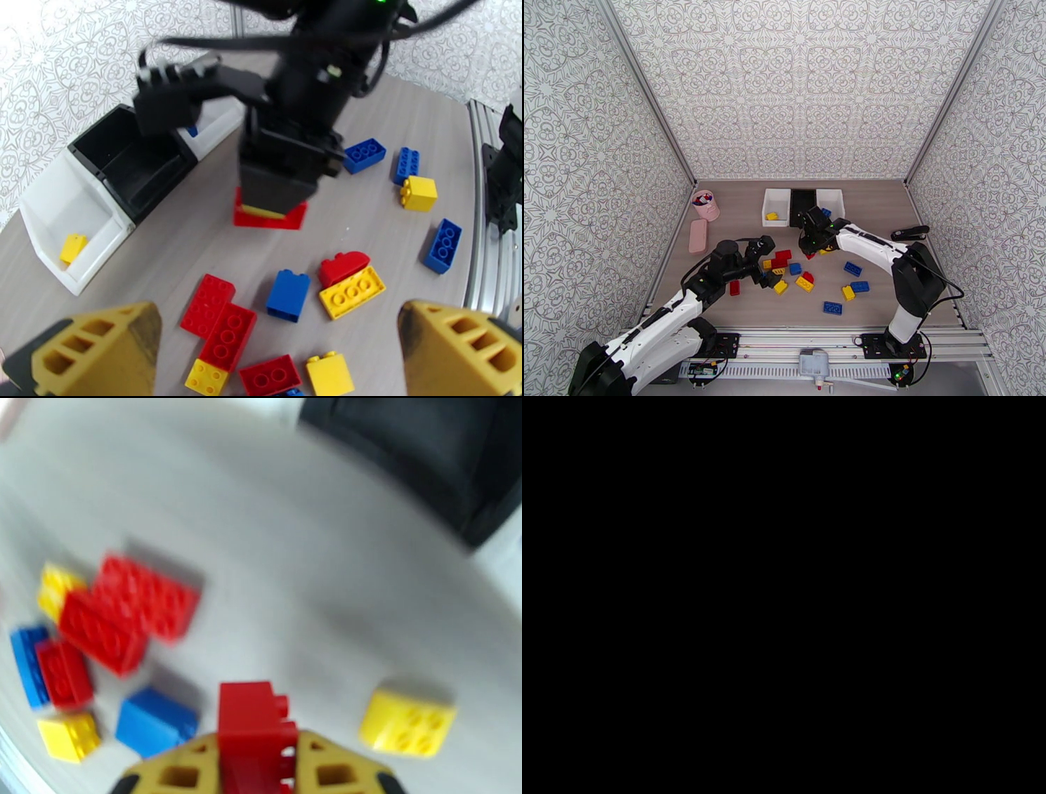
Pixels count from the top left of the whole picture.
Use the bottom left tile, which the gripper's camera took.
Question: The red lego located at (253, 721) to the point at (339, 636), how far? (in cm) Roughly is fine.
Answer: 10cm.

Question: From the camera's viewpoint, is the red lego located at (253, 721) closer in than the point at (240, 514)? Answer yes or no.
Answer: Yes.

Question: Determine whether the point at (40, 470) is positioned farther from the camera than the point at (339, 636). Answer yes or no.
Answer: Yes.

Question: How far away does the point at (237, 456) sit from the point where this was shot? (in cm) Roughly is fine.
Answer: 17cm.

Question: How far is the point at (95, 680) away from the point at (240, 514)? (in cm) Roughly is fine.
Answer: 15cm.

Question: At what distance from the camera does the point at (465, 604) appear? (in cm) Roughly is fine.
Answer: 15cm.

